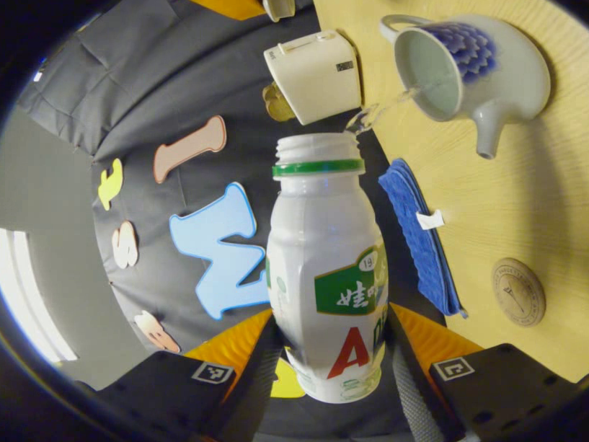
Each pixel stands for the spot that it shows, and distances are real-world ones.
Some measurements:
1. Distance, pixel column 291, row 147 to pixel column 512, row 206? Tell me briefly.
approx 191 mm
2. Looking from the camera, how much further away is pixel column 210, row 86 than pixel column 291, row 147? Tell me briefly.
514 mm more distance.
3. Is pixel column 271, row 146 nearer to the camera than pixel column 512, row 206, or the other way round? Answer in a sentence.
I'd say pixel column 512, row 206.
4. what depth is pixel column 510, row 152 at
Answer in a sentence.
I'd say 107 mm.
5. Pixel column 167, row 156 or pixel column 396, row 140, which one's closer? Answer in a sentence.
Pixel column 396, row 140 is closer to the camera.
